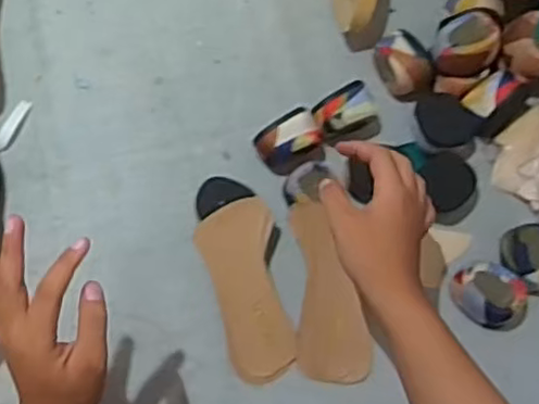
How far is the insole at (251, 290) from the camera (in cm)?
64.5
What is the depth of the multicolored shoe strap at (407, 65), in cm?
70.7
